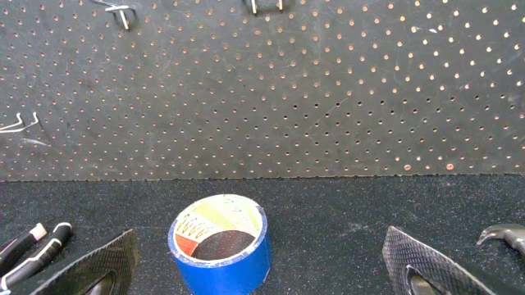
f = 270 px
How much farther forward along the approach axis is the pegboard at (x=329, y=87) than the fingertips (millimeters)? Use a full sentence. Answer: Along where the gripper points, the separation between its tips and the pegboard at (x=329, y=87) is 239 mm.
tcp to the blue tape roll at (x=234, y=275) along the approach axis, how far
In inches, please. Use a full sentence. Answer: The approach-axis offset between the TCP and the blue tape roll at (x=234, y=275) is 2.8 in.
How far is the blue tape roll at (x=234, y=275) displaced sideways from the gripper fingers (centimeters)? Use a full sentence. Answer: The left-right offset of the blue tape roll at (x=234, y=275) with respect to the end effector is 2.4 cm to the left.
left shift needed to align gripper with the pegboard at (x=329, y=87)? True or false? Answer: False.
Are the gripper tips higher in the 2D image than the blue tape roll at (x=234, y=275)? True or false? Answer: True.
